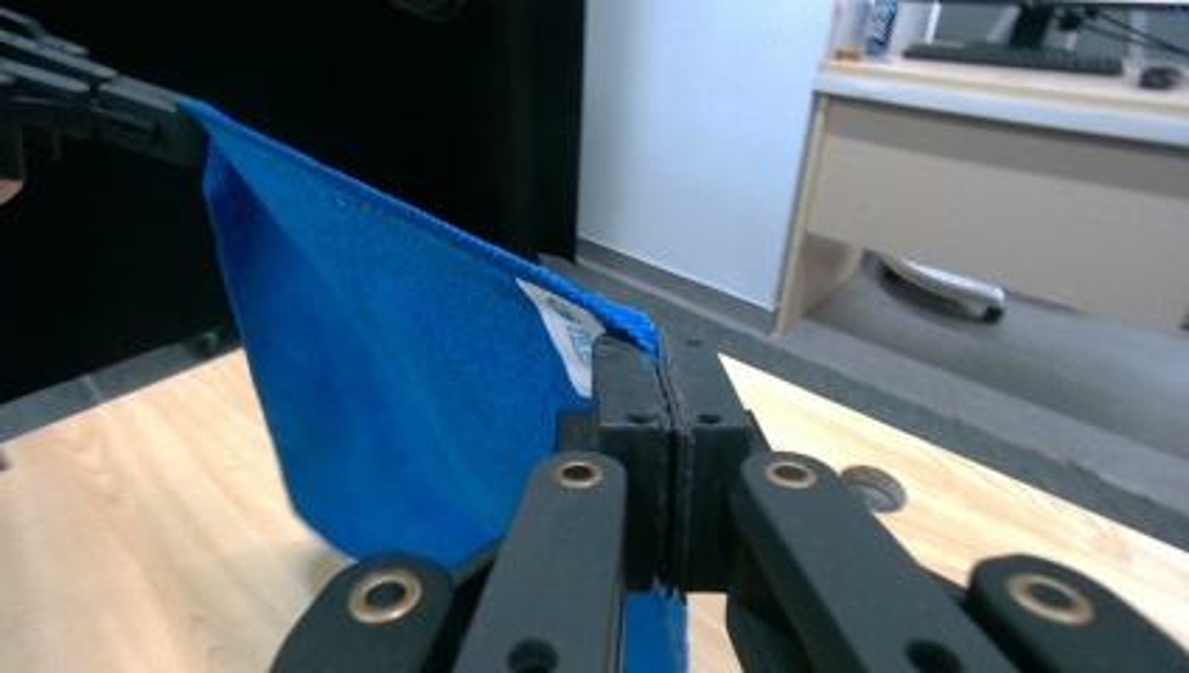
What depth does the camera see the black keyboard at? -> 133.3 centimetres
